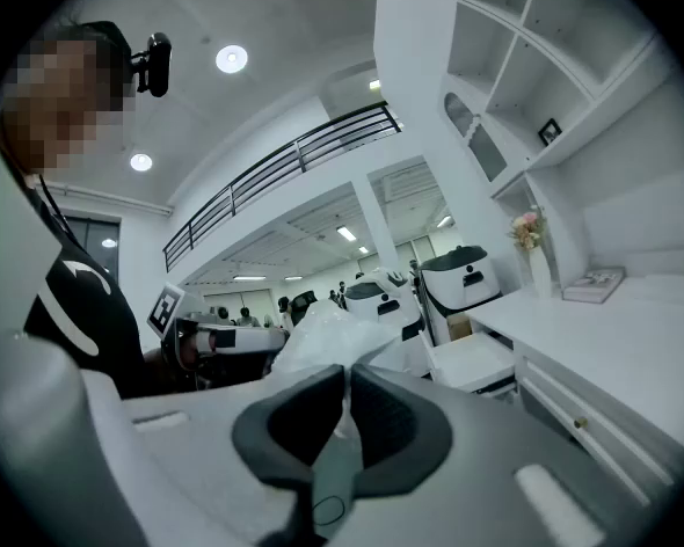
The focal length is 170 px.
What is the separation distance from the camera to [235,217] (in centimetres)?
268.8

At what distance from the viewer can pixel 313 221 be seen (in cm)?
350.6

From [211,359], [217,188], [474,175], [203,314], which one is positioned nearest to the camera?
[211,359]

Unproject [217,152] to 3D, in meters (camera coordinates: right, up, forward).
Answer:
(-2.943, 2.868, 3.158)

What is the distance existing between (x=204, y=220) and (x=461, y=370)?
4.663m

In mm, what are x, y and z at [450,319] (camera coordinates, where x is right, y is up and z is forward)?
(677, -284, 962)

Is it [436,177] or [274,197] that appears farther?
[274,197]

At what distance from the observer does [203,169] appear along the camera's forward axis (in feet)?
10.711

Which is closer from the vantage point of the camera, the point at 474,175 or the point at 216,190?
the point at 474,175

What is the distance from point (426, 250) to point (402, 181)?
342.7 centimetres

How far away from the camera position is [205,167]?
3246 millimetres

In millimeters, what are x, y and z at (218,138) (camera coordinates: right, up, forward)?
(-2825, 3094, 2943)

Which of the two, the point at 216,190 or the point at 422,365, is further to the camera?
the point at 216,190

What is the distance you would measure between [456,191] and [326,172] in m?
1.690

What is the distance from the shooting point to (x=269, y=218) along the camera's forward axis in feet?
8.240

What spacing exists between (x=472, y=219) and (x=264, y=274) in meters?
4.923

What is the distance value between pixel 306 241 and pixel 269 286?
261.7 centimetres

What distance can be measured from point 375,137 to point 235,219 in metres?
2.659

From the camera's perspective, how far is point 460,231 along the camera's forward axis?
1775mm

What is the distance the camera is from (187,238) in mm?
3337

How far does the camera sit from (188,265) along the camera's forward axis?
3088 mm

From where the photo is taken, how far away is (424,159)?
197.3 centimetres

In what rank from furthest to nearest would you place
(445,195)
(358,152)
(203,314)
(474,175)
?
(358,152) → (445,195) → (474,175) → (203,314)
